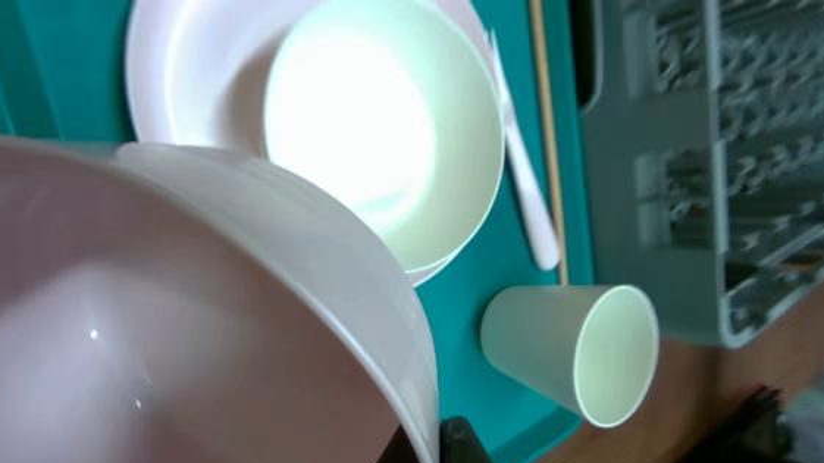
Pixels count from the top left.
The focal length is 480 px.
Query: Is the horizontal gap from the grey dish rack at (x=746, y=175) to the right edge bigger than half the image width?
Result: No
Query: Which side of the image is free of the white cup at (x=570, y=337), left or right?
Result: Left
